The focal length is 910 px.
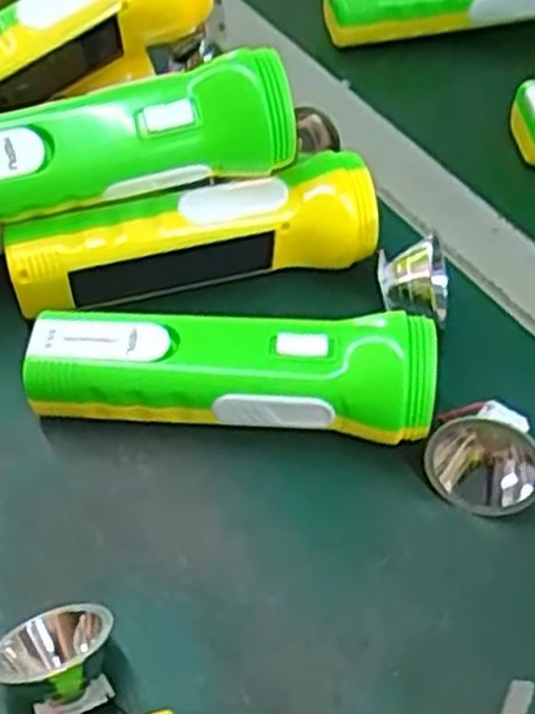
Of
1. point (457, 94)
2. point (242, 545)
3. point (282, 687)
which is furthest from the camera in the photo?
point (457, 94)

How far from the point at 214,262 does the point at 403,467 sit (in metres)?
0.13

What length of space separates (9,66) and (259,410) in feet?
0.64

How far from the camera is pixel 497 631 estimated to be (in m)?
0.34

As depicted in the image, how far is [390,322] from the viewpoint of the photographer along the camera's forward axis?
376 millimetres

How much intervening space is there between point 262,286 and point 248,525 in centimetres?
12.8

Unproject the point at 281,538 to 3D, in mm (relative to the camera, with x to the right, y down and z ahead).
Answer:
(5, 72, 359)

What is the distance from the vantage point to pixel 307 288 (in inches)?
17.60

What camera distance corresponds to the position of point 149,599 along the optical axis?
33.9 centimetres

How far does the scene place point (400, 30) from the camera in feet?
1.93

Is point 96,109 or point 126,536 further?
point 96,109

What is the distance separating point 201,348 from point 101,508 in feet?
0.25

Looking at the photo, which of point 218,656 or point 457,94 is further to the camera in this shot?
point 457,94

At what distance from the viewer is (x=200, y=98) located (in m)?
0.40

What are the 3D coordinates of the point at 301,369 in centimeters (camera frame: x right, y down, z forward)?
(1.3, 0.5, 36.5)

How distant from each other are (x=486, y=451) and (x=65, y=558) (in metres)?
0.17

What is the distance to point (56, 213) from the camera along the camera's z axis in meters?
0.41

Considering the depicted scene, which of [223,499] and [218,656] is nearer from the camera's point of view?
[218,656]

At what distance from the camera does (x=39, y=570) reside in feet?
1.12

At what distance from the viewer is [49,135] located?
390 mm

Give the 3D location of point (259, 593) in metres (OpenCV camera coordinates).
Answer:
(-0.003, 0.092, 0.345)

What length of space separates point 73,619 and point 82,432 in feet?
0.29

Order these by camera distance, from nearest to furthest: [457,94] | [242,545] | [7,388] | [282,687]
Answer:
[282,687]
[242,545]
[7,388]
[457,94]
